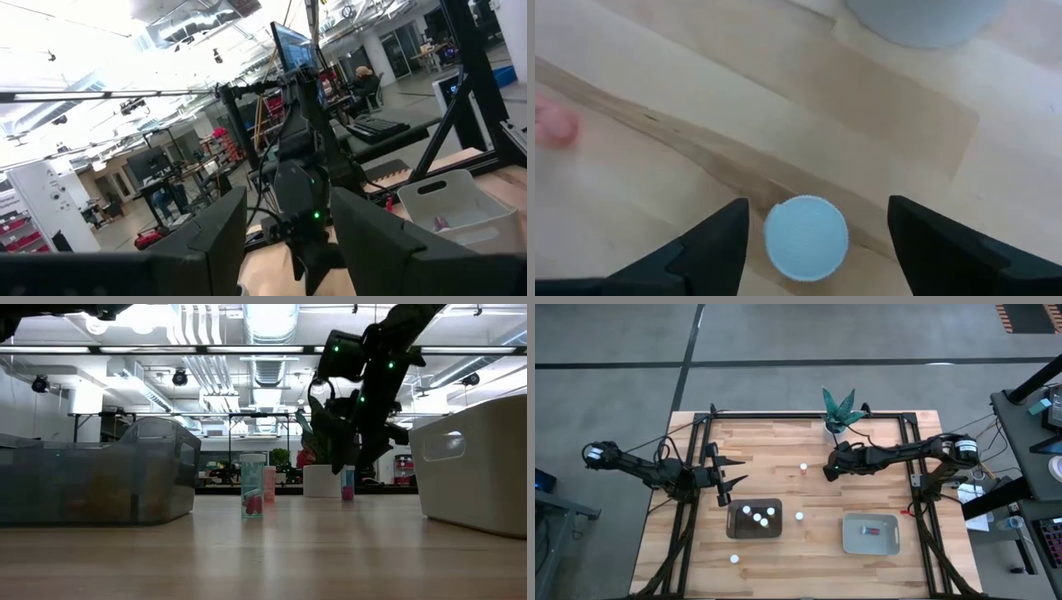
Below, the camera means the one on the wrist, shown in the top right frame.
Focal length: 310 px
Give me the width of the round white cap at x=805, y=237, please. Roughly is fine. 1 inch.
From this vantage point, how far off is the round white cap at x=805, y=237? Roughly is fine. 4 inches.
